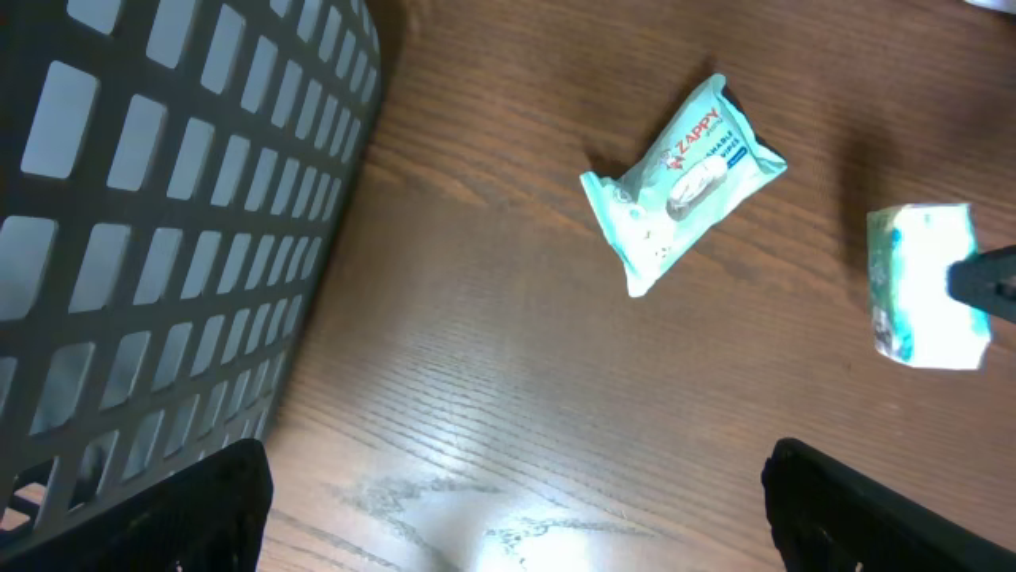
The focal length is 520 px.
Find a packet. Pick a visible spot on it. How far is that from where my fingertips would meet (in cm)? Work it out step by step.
Where the fingertips would meet: pixel (508, 470), depth ≈ 9.5 cm
Packet: pixel (710, 164), depth ≈ 29.7 cm
Ahead = object depth − fingertip depth = 29.7 − 9.5 = 20.2 cm
Right of the fingertips ≈ 11.5 cm
Down from the fingertips ≈ -10.5 cm
Distance = √(ahead² + right² + down²) = √(20.2² + 11.5² + (-10.5)²) = 25.5 cm
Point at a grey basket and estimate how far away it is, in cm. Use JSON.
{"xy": [188, 105], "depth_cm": 15.7}
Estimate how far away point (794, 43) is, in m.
0.328
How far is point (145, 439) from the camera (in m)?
0.197
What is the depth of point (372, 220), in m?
0.353
